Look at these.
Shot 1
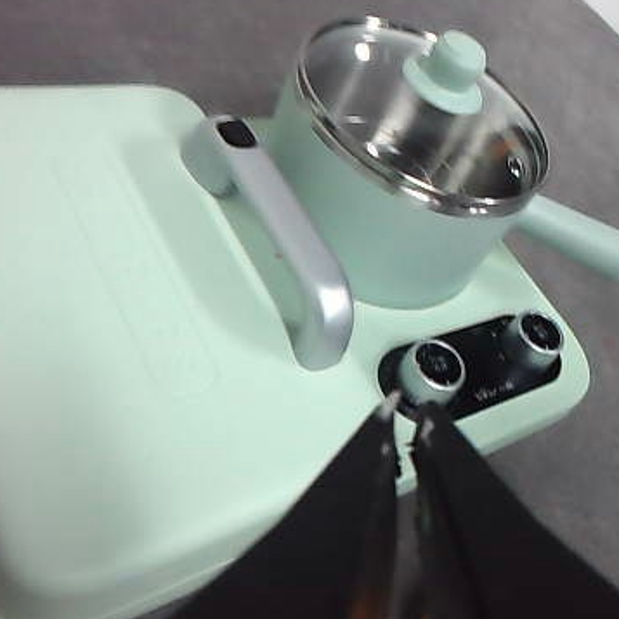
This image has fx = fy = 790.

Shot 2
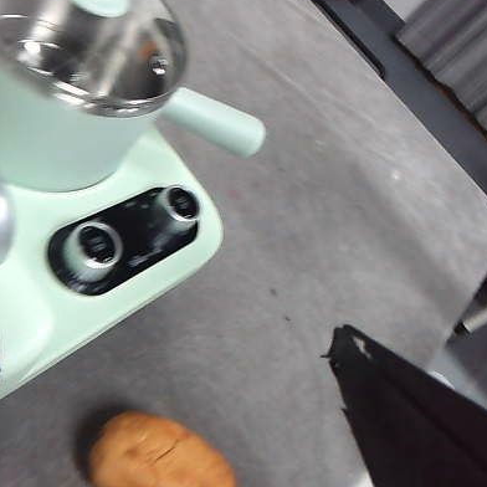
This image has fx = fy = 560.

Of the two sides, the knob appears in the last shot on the left.
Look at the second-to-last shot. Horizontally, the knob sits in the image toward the right.
